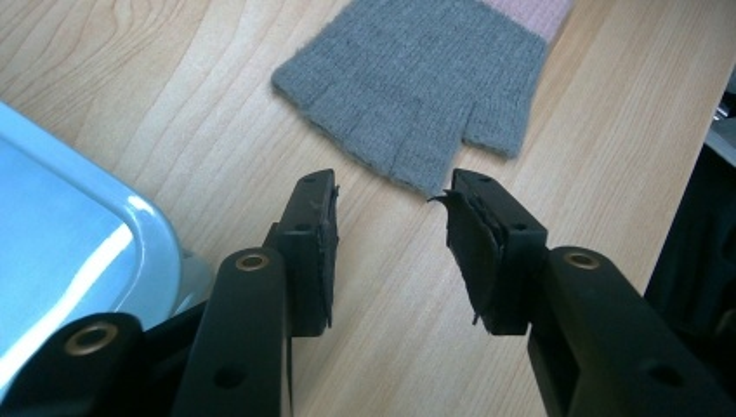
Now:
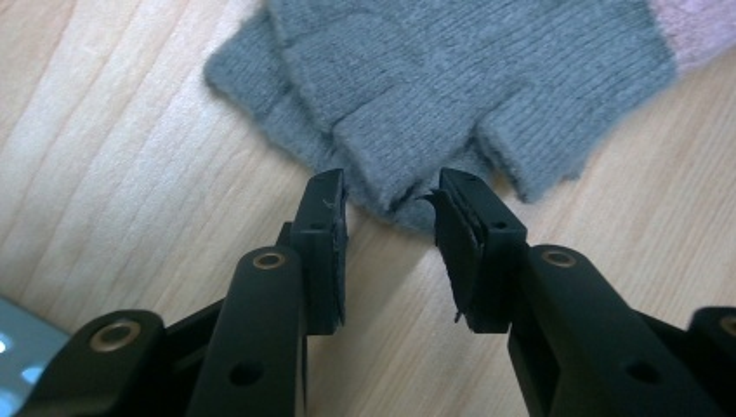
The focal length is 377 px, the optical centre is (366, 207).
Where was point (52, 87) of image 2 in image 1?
[173, 88]
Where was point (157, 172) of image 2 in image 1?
[235, 143]
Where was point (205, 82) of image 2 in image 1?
[272, 84]
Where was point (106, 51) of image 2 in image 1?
[208, 67]
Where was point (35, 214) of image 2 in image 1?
[155, 165]
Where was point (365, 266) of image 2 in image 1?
[374, 210]
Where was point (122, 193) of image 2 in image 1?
[212, 155]
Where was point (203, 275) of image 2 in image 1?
[263, 210]
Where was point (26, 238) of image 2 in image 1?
[149, 181]
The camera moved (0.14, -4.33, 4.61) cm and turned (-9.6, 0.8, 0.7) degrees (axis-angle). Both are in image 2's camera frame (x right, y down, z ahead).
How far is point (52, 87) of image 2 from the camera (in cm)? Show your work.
Match in image 1: (173, 88)
Lens distortion: small
With the camera's turn undone = (173, 88) rotated by (9.6, -0.8, -0.7) degrees = (150, 15)
Parallax in x = 150 - 52 = 98 px
Pixels from centre = 150 - 366 = -216 px
Depth = (focal length * move right - pixels from centre * move ahead) / parallax = (377 * 0.14 - (-216) * 4.61) / 98 = (52.78 - (-995.76)) / 98 = 1048.54 / 98 = 10.7 cm
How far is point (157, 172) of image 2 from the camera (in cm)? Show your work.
Match in image 1: (235, 143)
Lens distortion: small
With the camera's turn undone = (235, 143) rotated by (9.6, -0.8, -0.7) degrees = (222, 77)
Parallax in y = 77 - 172 = -95 px
Pixels from centre = 77 - 207 = -130 px
Depth = (focal length * move down - pixels from centre * move ahead) / parallax = (377 * (-4.33) - (-130) * 4.61) / (-95) = (-1632.41 - (-599.3)) / (-95) = -1033.11 / (-95) = 10.9 cm
